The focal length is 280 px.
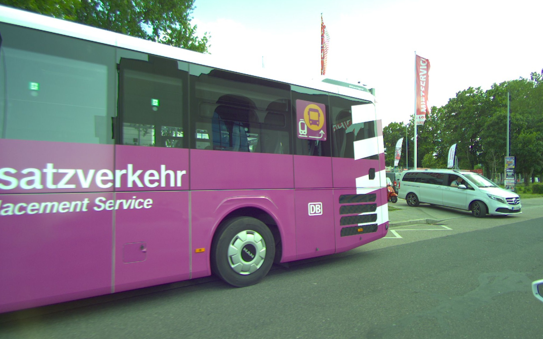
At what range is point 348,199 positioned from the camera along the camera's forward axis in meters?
5.23

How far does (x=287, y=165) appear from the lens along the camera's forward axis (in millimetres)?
4458

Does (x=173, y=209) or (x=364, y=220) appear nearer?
(x=173, y=209)

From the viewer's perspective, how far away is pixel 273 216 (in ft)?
13.8

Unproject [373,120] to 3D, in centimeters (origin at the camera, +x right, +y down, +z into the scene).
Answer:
(205, -95, 562)

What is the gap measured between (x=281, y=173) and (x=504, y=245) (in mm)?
5452

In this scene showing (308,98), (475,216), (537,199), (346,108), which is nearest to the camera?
(308,98)

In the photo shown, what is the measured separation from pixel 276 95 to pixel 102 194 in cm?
281

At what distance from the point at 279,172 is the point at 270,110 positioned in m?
2.55

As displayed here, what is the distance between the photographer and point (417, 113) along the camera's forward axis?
2412cm

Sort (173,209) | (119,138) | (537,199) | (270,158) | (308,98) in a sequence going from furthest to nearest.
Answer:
(537,199), (308,98), (270,158), (173,209), (119,138)

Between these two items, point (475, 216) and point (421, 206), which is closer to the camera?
point (475, 216)

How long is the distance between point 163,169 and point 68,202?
101 centimetres

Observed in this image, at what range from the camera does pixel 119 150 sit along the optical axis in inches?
129

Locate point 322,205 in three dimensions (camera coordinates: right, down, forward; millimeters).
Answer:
(849, 582, 4674)

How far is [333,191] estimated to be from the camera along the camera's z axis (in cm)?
489

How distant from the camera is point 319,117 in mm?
4839

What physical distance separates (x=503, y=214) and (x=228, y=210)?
12883 millimetres

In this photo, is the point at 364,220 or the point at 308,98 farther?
the point at 364,220

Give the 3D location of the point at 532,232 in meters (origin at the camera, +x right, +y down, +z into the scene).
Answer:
(7.07, 1.65, 7.53)

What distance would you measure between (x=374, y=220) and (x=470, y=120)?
77396mm

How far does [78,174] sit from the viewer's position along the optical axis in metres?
3.05

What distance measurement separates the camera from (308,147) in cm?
489
